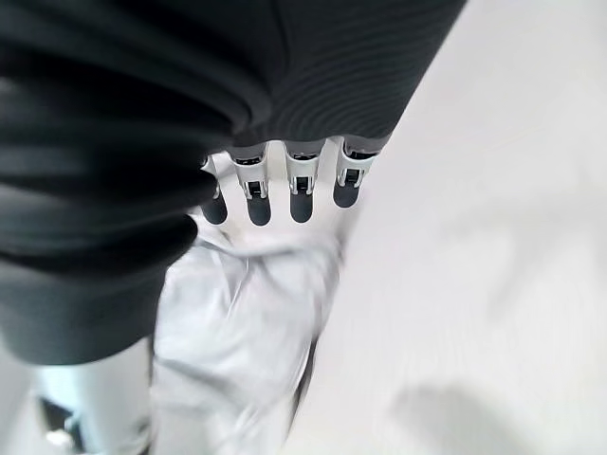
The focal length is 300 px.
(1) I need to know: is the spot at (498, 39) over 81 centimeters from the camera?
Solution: no
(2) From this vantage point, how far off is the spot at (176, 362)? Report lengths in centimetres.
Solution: The camera is 55.5 centimeters from the spot at (176, 362).
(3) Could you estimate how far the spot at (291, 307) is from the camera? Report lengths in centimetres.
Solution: About 46.5 centimeters from the camera.
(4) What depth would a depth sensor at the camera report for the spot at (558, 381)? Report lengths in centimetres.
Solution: It's 25.4 centimeters away.
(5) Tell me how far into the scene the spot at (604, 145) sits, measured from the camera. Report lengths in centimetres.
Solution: 28.6 centimeters, roughly.
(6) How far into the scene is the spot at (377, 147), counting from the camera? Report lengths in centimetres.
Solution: Approximately 11.0 centimeters.
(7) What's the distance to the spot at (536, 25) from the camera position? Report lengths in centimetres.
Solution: Roughly 36.2 centimeters.
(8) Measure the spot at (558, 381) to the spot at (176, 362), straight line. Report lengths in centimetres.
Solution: Roughly 54.0 centimeters in a straight line.
